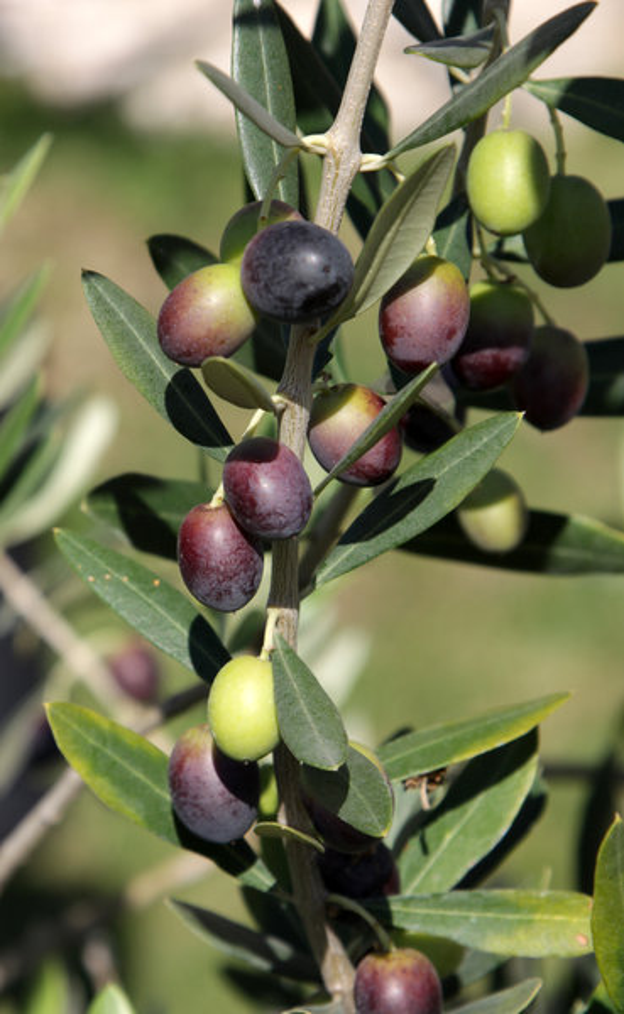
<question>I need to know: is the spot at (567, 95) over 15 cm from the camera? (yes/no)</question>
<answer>yes</answer>
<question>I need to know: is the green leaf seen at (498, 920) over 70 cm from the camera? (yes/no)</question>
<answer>no</answer>
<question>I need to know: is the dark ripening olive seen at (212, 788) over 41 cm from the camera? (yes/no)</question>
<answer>no</answer>
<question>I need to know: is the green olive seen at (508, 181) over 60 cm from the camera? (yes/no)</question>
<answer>no</answer>
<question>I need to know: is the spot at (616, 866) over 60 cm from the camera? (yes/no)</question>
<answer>no</answer>
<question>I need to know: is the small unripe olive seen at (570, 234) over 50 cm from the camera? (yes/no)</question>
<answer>no</answer>
